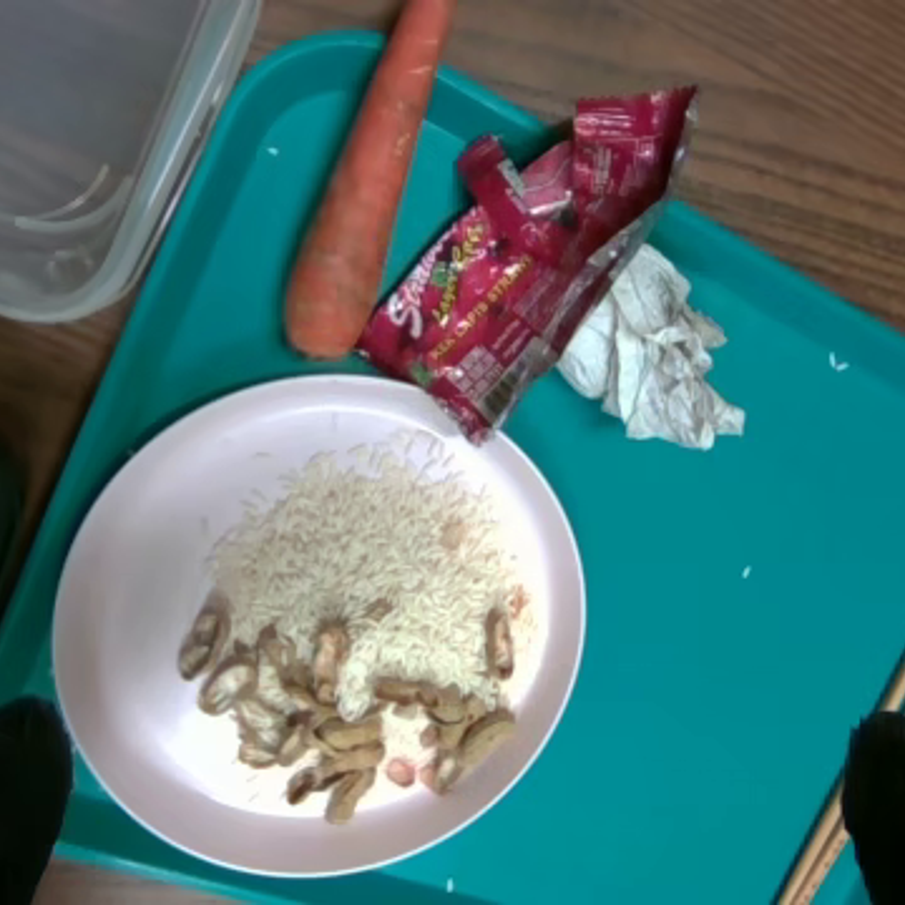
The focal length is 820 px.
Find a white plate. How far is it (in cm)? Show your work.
Position in the image: (137, 581)
Edges: (54, 627), (581, 627)
Size in pixels = 581 - 54 = 527 px
Physical size ≈ 18.7 cm
Distance from the camera = focal length · physical size / size in pixels = 820 · 18.7 / 527 = 29.1 cm
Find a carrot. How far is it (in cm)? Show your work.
Position in the image: (338, 272)
Edges: (336, 166), (404, 184)
Size in pixels = √((404 - 336)² + (184 - 166)²) = 70 px
Physical size ≈ 2.2 cm
Distance from the camera = focal length · physical size / size in pixels = 820 · 2.2 / 70 = 25.8 cm
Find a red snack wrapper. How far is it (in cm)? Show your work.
Position in the image: (471, 328)
Edges: (417, 383), (624, 99)
Size in pixels = √((624 - 417)² + (383 - 99)²) = 351 px
Physical size ≈ 11.1 cm
Distance from the camera = focal length · physical size / size in pixels = 820 · 11.1 / 351 = 25.9 cm
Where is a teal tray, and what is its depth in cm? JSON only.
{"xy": [662, 808], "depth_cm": 35.9}
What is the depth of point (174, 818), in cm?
28.8
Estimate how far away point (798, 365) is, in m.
0.340
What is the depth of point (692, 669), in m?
0.351
